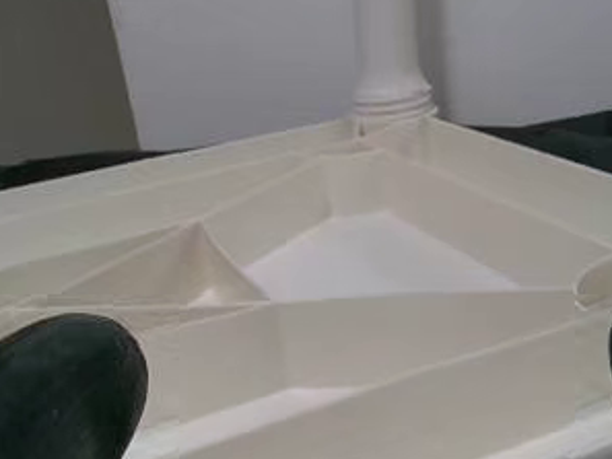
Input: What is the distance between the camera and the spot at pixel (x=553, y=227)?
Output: 30.3 cm
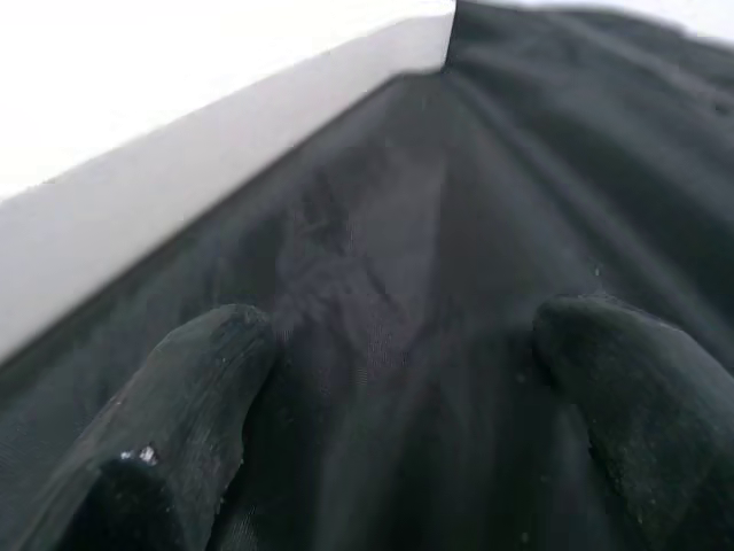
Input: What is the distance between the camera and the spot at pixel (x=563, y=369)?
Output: 8.6 cm
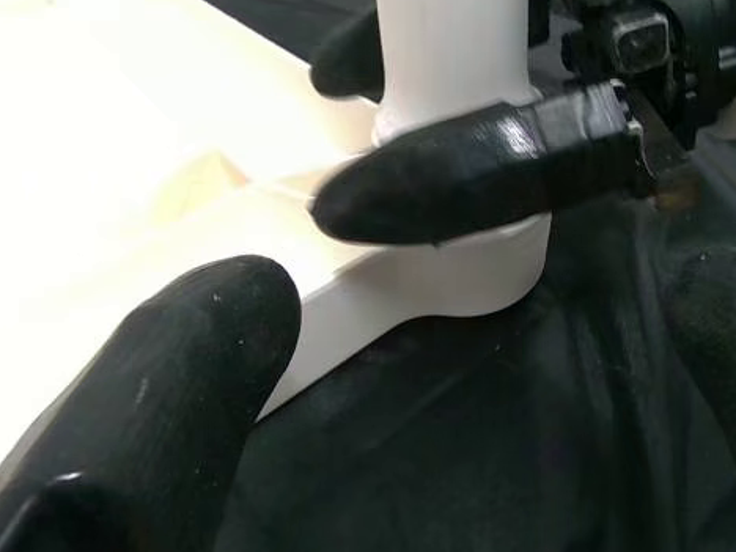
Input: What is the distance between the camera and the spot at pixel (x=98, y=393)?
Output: 6.5 cm
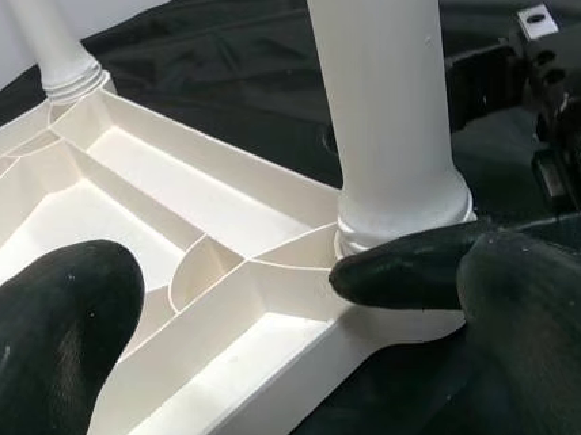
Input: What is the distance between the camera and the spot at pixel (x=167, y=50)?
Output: 47.9 cm
